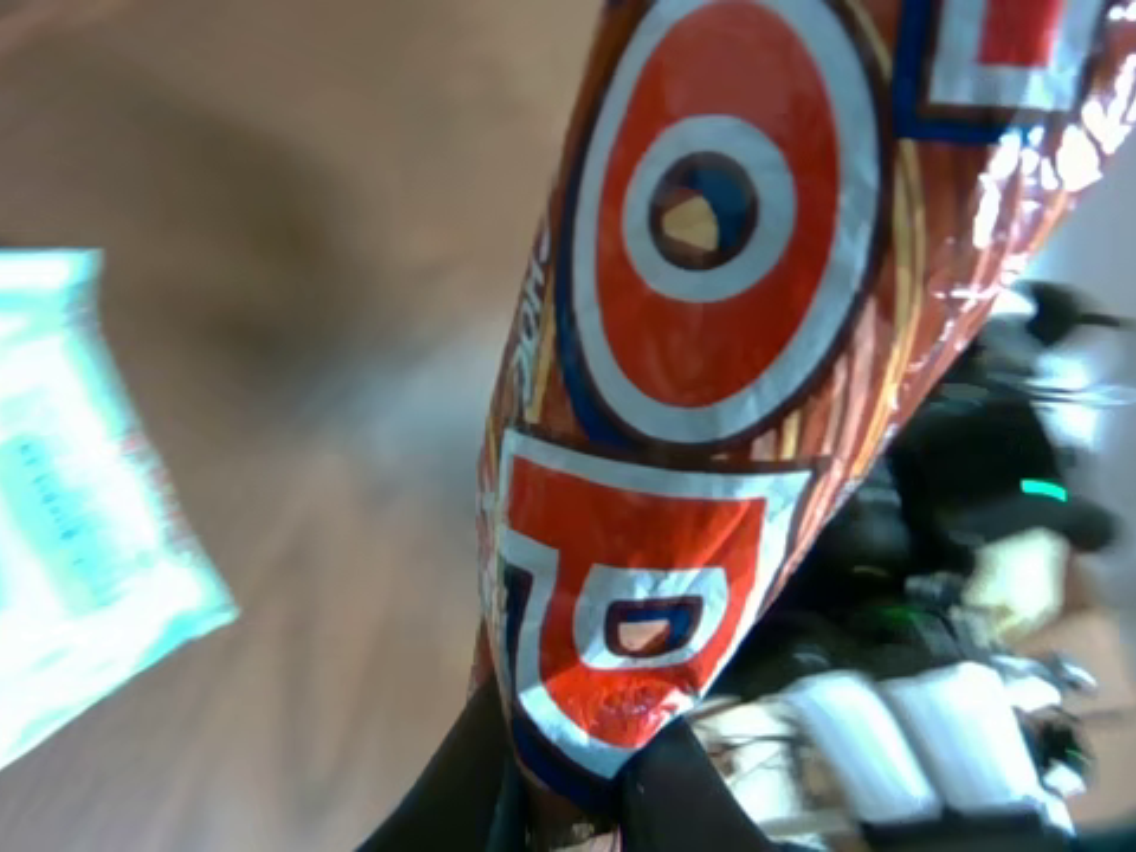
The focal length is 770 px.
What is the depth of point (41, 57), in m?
0.27
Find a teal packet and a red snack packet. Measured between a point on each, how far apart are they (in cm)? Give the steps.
Teal packet: at (27, 578), depth ~ 19.6 cm
Red snack packet: at (838, 152), depth ~ 5.0 cm
Gap across the image ~ 16.5 cm
Depth gap = 19.6 - 5.0 = 14.6 cm
Distance = sqrt(gap across the image**2 + depth gap**2) = sqrt(16.5**2 + 14.6**2) = 22.0 cm
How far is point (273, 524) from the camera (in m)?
0.29
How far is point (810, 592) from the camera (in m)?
0.39
